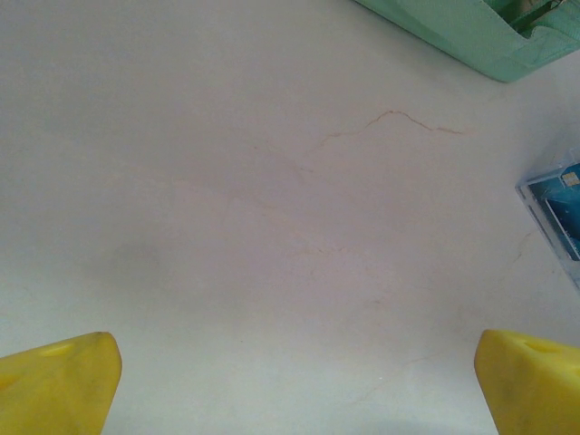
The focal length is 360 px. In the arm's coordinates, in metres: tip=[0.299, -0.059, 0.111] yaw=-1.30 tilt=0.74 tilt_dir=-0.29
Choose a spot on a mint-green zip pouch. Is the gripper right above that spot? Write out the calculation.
Mint-green zip pouch: pixel (506, 38)
Going straight down, the gripper lands at: (212, 315)
Offset right in the picture ≈ 0.172 m
Offset up in the picture ≈ 0.168 m
Picture right, in the arm's axes = (cos(yaw), sin(yaw)) = (cos(-1.30), sin(-1.30)) = (0.267, -0.964)
Picture up, in the arm's axes = (-sin(yaw), cos(yaw)) = (0.964, 0.267)
Move = offset right × picture right + offset up × picture up = 0.172 × (0.267, -0.964) + 0.168 × (0.964, 0.267) = (0.208, -0.121) m
Target = tip + move = (0.299, -0.059) + (0.208, -0.121) = (0.507, -0.180) m
Distance to move = √(0.208² + (-0.121)²) = 0.241 m
Lined up (within 0.02 m)? 0.241 ≥ 0.02, so no
